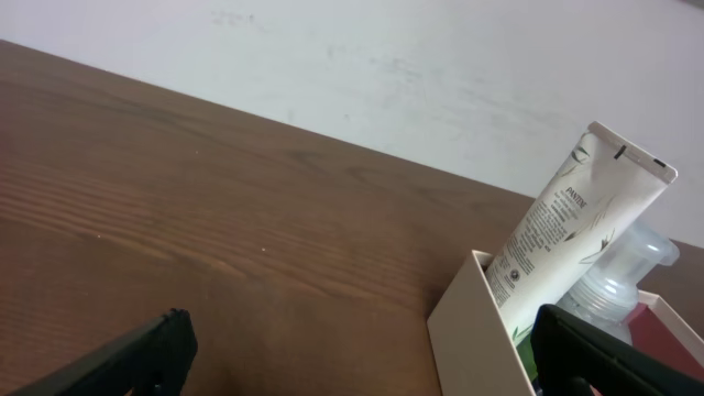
### After going 20 cm forward, am I still short of the tube at column 609, row 180?
nope

### For the next grasp on the tube at column 609, row 180, shift left or shift right?
right

